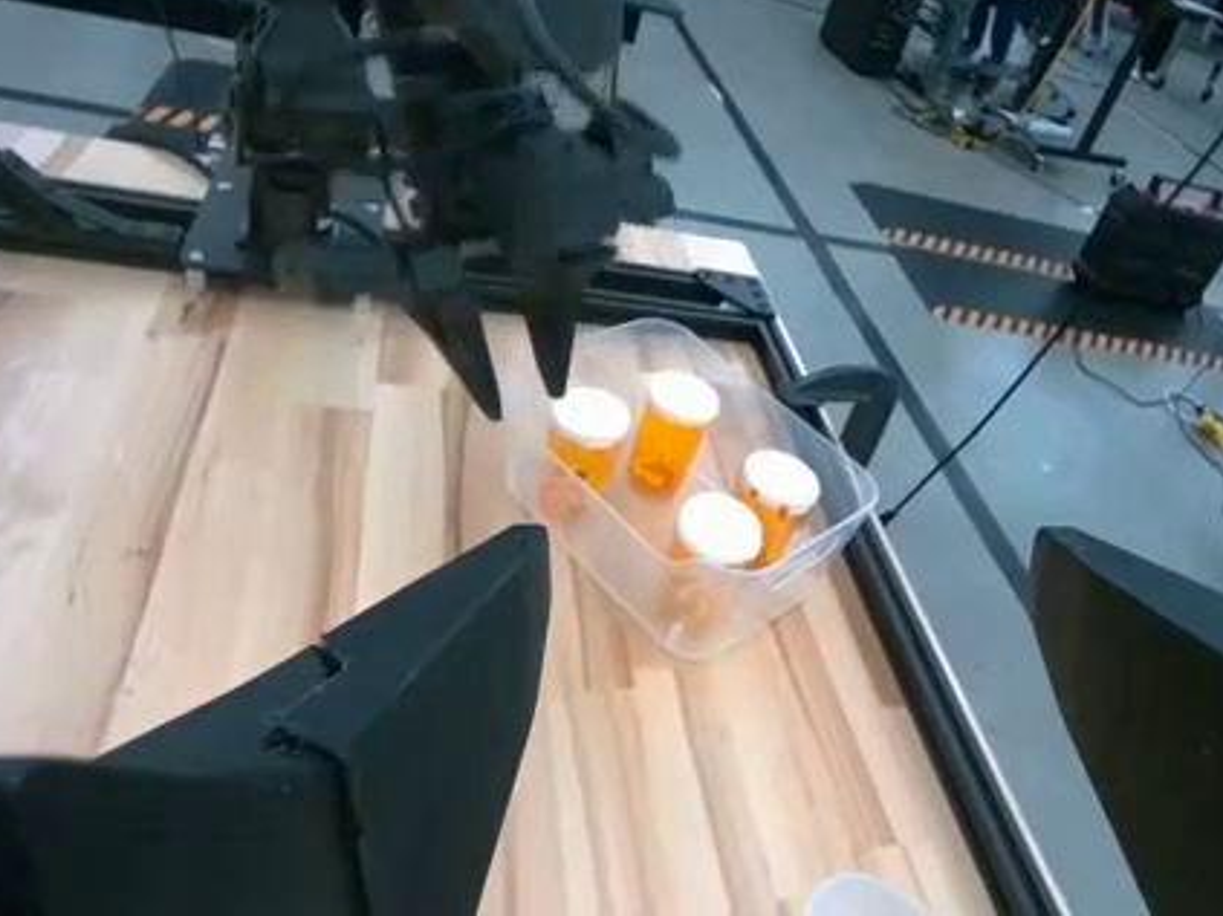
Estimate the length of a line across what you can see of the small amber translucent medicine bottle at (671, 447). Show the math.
Actual size ≈ 7.6 cm
Opposite edges: (663, 492), (686, 373)
Apparent size = √((686 - 663)² + (492 - 373)²) = 121 px
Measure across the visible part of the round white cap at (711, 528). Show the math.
Actual size ≈ 4.5 cm
Opposite edges: (677, 528), (761, 528)
Apparent size = 761 - 677 = 84 px
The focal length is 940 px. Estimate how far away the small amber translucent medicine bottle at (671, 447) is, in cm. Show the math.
Distance from the camera = focal length · actual size / apparent size = 940 · 7.6 / 121 = 59.0 cm
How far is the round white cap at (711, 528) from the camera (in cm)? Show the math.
Distance from the camera = focal length · actual size / apparent size = 940 · 4.5 / 84 = 50.4 cm
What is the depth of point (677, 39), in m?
4.59
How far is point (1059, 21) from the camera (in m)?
4.51
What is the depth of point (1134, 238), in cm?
330.3
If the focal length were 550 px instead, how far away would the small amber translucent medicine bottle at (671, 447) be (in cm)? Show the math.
Distance from the camera = focal length · actual size / apparent size = 550 · 7.6 / 121 = 34.5 cm
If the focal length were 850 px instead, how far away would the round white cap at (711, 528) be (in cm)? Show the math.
Distance from the camera = focal length · actual size / apparent size = 850 · 4.5 / 84 = 45.5 cm
